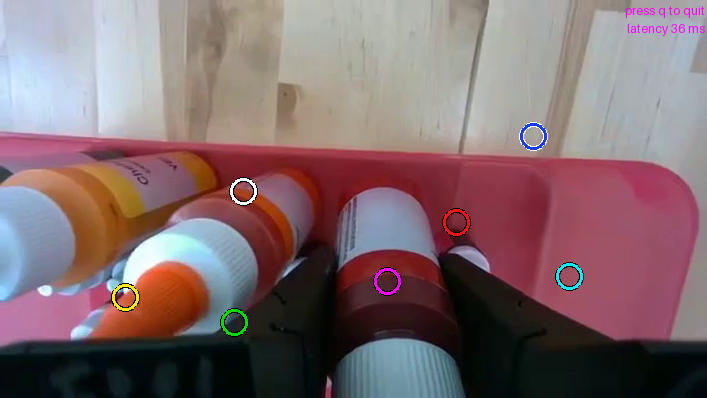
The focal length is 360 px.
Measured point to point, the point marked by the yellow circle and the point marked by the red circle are 0.137 meters apart.
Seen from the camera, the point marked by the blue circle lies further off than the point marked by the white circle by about 0.046 meters.
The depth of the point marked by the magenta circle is 0.083 meters.
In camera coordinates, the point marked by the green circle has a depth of 0.062 meters.
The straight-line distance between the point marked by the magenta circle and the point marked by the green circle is 0.035 meters.
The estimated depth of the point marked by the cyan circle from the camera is 0.171 meters.
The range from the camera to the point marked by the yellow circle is 0.071 meters.
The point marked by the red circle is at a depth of 0.170 meters.
